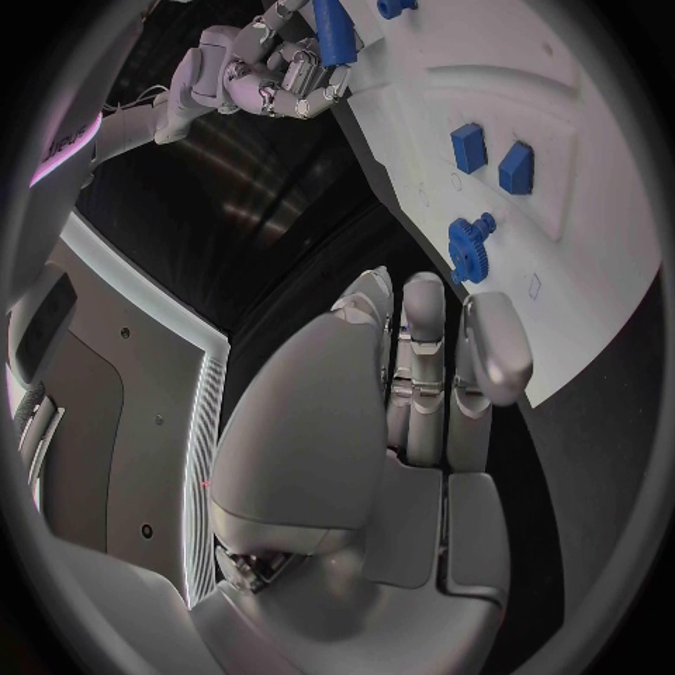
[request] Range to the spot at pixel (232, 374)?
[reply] 127.8 cm
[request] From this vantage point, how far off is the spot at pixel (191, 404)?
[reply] 112.5 cm
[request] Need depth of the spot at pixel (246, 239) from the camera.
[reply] 101.2 cm
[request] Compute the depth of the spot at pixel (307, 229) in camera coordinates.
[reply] 103.6 cm
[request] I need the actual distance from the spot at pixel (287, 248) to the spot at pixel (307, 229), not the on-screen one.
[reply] 15.5 cm
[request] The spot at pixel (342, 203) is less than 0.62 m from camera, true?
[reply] nope
